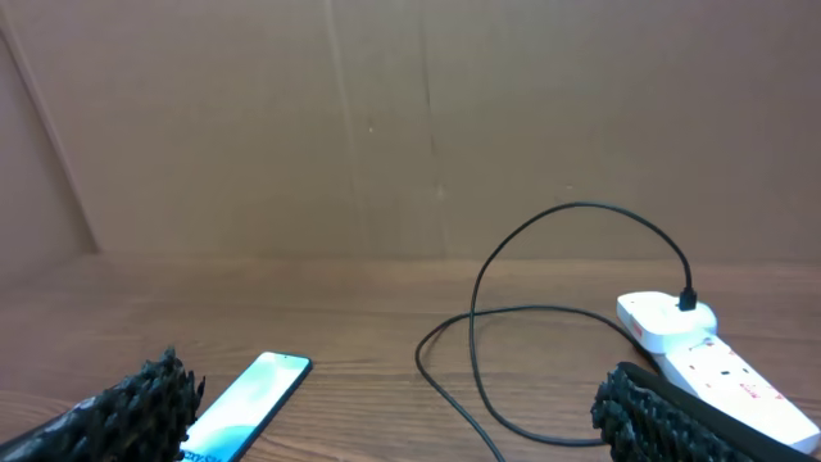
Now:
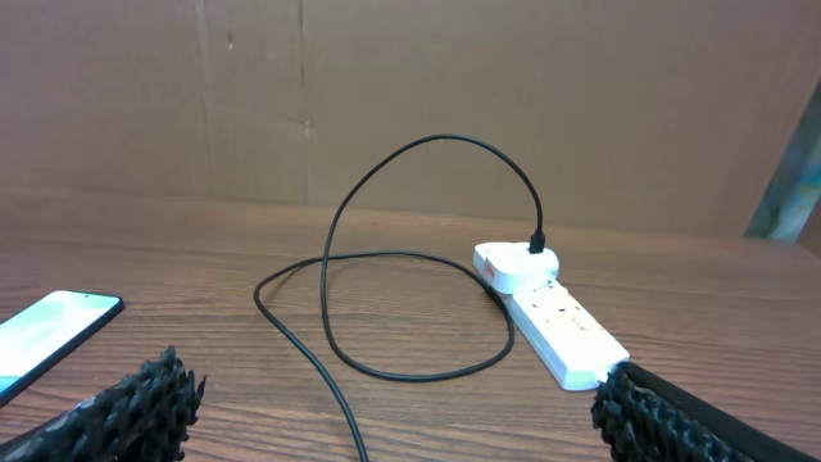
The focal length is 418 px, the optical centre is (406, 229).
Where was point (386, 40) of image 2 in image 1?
[507, 104]
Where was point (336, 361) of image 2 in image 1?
[492, 421]
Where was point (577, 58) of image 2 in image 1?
[716, 90]
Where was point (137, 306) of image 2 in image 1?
[321, 365]
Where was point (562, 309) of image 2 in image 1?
[726, 372]
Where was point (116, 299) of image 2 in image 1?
[306, 360]
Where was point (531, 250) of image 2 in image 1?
[682, 307]
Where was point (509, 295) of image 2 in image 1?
[662, 355]
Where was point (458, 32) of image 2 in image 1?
[578, 86]
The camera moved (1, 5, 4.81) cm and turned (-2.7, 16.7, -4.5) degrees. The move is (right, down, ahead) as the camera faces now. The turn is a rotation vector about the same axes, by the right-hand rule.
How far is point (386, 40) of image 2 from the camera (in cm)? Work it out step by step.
Same point in image 1: (507, 104)
Lens distortion: small
With the camera's turn undone = (507, 104) rotated by (2.7, -16.7, 4.5) degrees = (394, 90)
Shift in y = 90 - 40 = 50 px
Pixels from centre = 90 - 229 = -139 px
Depth = (focal length * move down - pixels from centre * move ahead) / shift = (418 * 5 - (-139) * 4.81) / 50 = (2090 - (-668.59)) / 50 = 2758.59 / 50 = 55.2 cm
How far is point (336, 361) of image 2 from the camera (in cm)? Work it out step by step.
Same point in image 1: (492, 421)
Lens distortion: small
With the camera's turn undone = (492, 421) rotated by (2.7, -16.7, 4.5) degrees = (354, 397)
Shift in y = 397 - 361 = 36 px
Pixels from centre = 397 - 229 = 168 px
Depth = (focal length * move down - pixels from centre * move ahead) / shift = (418 * 5 - 168 * 4.81) / 36 = (2090 - 808.08) / 36 = 1281.92 / 36 = 35.6 cm
